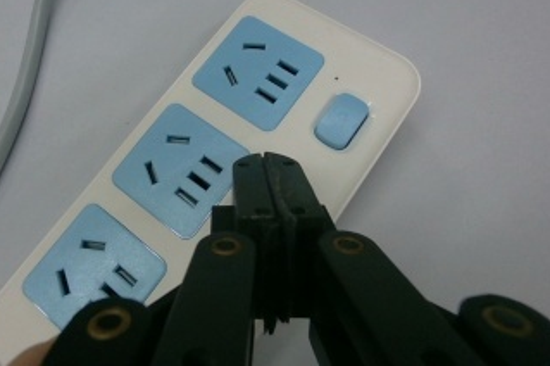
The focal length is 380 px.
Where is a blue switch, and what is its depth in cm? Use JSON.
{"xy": [345, 114], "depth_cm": 11.8}
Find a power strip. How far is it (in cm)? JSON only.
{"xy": [292, 88], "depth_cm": 12.4}
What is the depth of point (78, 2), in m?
0.18
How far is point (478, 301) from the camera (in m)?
0.06
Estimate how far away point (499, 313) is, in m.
0.06
